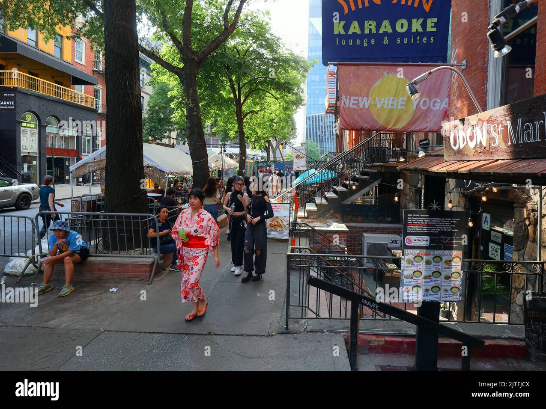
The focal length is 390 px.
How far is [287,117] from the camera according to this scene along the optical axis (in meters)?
33.3

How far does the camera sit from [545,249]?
6.12 meters

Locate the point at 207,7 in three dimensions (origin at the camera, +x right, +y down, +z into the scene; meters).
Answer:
(-3.27, -9.87, 19.26)

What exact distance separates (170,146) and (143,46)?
6.13 meters

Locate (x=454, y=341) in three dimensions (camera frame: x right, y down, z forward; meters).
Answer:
(2.43, 1.84, 5.19)

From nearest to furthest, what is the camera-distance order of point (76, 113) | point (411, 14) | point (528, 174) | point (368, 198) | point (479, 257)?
point (528, 174) → point (411, 14) → point (479, 257) → point (368, 198) → point (76, 113)

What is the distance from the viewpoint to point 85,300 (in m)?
5.93

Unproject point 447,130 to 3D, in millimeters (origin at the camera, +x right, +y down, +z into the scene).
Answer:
(2448, -1041, 5411)

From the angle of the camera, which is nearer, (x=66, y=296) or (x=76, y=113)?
(x=66, y=296)

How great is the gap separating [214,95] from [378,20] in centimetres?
1513

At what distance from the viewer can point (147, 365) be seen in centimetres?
411

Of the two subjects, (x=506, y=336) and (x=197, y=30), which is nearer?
(x=506, y=336)

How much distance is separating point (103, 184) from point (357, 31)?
632 inches

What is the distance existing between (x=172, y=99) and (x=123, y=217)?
35.6 m

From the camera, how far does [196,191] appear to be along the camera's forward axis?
18.0ft

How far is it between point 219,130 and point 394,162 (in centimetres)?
2502

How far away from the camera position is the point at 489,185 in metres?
7.06

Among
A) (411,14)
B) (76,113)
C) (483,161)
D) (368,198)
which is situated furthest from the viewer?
(76,113)

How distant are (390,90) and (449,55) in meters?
3.94

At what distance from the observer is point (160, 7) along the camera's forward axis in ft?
39.7

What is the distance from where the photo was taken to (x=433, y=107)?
23.5 feet

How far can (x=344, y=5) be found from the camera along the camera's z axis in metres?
7.23

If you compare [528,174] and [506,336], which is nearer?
[528,174]
